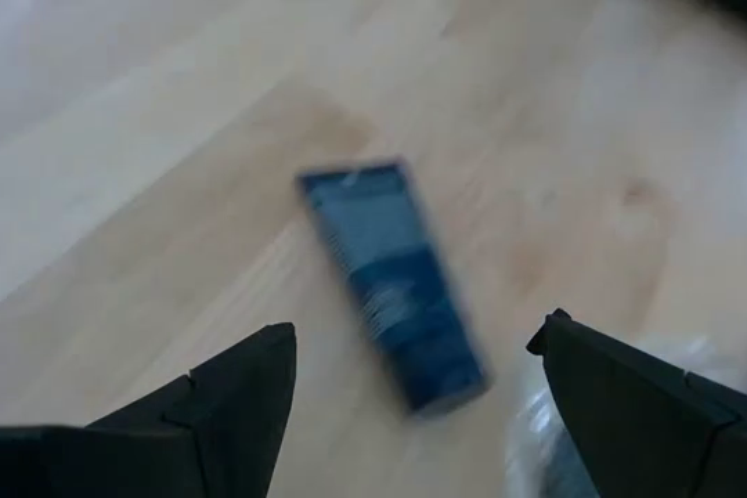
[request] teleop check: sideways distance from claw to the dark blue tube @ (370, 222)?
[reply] 1.2 centimeters to the left
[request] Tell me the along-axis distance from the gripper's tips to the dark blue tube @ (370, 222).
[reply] 5.8 centimeters
